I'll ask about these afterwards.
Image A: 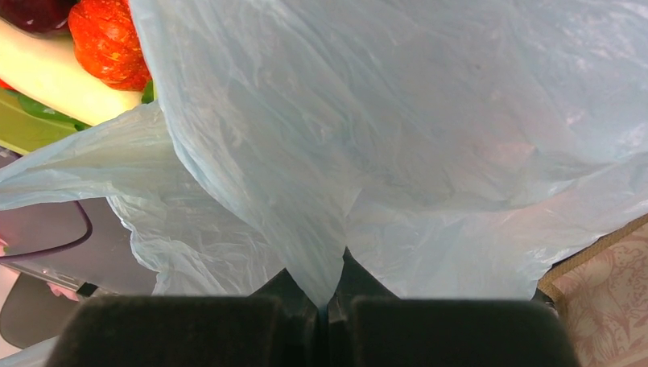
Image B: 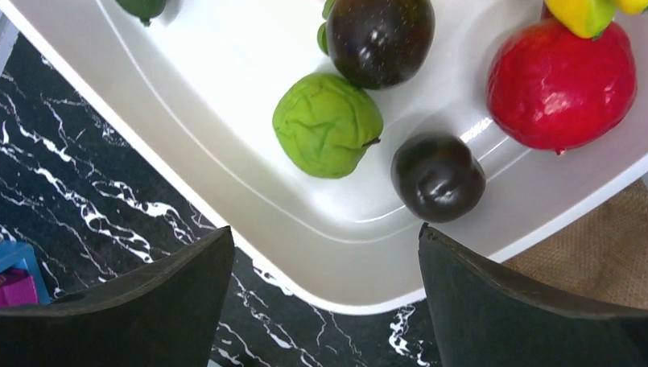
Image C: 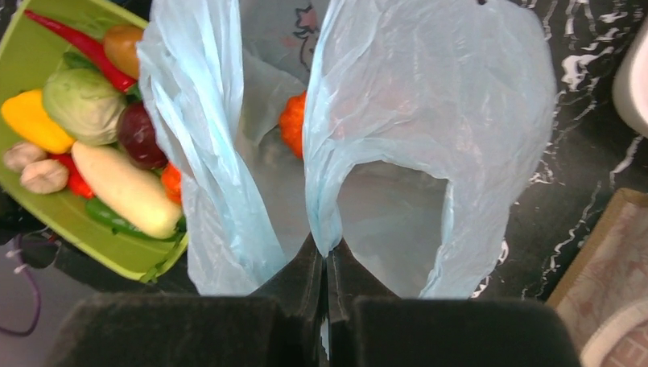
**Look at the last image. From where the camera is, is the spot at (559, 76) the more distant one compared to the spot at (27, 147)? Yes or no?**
no

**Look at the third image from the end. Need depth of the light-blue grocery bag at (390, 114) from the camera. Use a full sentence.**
The distance between the camera and the light-blue grocery bag at (390, 114) comes out to 22.4 cm.

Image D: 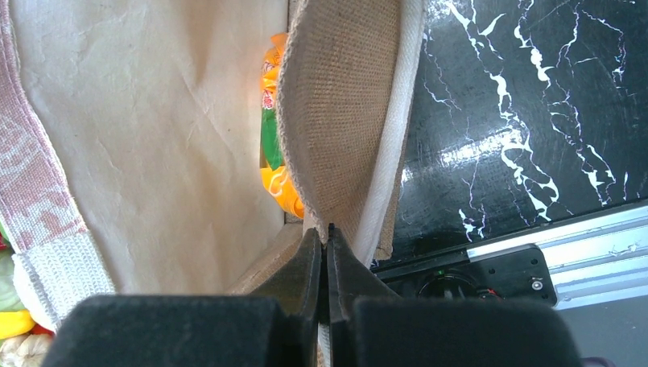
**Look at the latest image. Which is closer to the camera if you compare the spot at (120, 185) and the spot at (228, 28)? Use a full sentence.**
Weighing the spot at (120, 185) against the spot at (228, 28) for camera distance, the nearer is the spot at (120, 185).

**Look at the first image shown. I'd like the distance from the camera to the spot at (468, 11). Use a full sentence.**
The range from the camera to the spot at (468, 11) is 22.5 cm.

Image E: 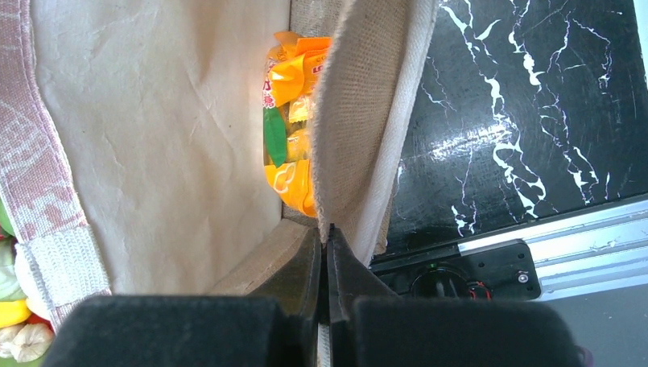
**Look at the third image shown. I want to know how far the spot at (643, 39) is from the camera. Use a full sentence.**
The spot at (643, 39) has a depth from the camera of 31.8 cm.

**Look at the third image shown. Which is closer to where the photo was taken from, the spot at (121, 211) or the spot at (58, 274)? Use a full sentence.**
Of the spot at (121, 211) and the spot at (58, 274), nearest the camera position is the spot at (121, 211).

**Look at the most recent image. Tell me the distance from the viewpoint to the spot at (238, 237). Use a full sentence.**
As far as I can tell, the spot at (238, 237) is 30.2 cm from the camera.

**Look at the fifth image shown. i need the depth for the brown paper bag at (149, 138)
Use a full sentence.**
Seen from the camera, the brown paper bag at (149, 138) lies at a depth of 22.7 cm.

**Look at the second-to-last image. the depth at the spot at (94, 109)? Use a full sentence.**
The distance between the camera and the spot at (94, 109) comes out to 19.9 cm.

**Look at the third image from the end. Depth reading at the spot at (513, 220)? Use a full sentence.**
The spot at (513, 220) has a depth from the camera of 40.1 cm.

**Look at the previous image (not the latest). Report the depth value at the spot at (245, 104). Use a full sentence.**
The distance from the camera to the spot at (245, 104) is 31.0 cm.

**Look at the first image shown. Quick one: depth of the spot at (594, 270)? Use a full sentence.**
Along the camera's viewing axis, the spot at (594, 270) is 32.4 cm out.

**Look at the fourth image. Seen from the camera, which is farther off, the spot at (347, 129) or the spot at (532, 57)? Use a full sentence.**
Between the spot at (347, 129) and the spot at (532, 57), the one lying at greater depth is the spot at (532, 57).

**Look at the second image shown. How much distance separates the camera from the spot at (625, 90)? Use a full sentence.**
The spot at (625, 90) appears at a camera distance of 17.2 cm.

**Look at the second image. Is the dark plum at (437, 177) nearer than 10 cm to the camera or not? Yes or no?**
no

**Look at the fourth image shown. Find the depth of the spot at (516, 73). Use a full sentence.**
The spot at (516, 73) sits 30.3 cm from the camera.

